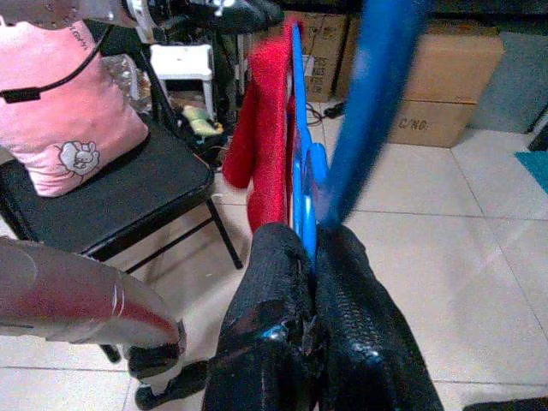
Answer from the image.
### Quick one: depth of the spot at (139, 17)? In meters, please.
0.300 meters

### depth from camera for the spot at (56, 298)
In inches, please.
14.0 inches

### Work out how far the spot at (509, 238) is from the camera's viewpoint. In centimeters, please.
110.7 centimeters

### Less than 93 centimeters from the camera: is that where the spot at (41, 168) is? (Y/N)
Y

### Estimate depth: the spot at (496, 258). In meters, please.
1.057 meters

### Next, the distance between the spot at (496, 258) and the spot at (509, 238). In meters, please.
0.107 meters

